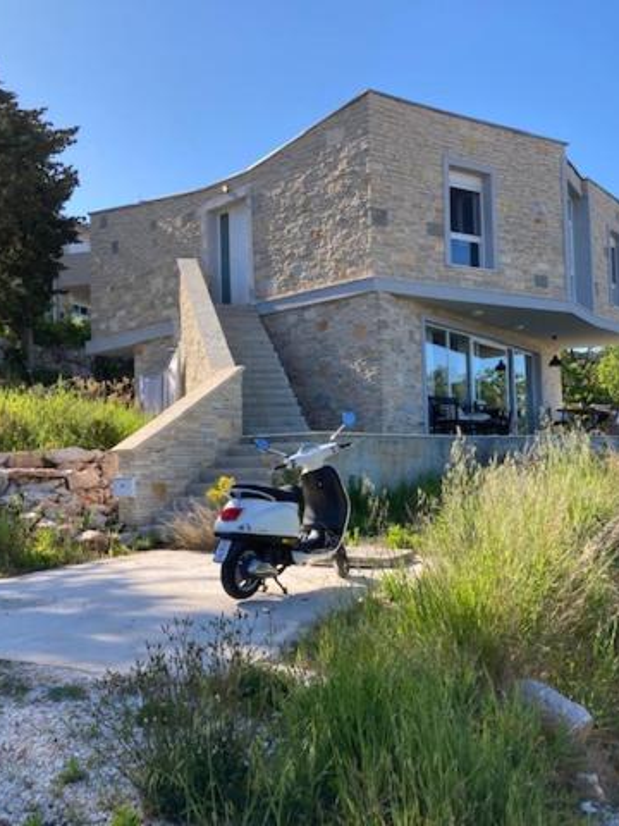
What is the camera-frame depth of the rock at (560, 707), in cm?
347.0
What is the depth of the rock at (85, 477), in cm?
909.4
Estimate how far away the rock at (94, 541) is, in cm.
816.4
